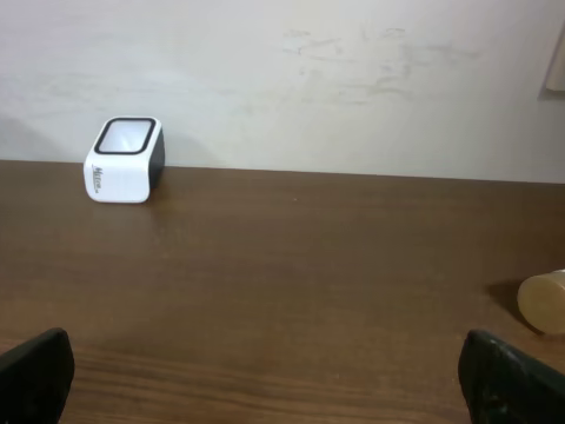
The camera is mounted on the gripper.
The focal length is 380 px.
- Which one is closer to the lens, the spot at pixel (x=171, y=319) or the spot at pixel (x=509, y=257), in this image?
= spot at pixel (x=171, y=319)
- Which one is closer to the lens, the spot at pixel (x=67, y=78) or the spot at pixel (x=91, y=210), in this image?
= spot at pixel (x=91, y=210)
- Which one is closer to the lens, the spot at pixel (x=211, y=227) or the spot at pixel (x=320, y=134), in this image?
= spot at pixel (x=211, y=227)
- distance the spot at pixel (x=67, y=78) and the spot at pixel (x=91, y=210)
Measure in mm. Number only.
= 237
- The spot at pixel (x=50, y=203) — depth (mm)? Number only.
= 518
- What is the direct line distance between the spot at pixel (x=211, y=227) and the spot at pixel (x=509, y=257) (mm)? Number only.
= 348
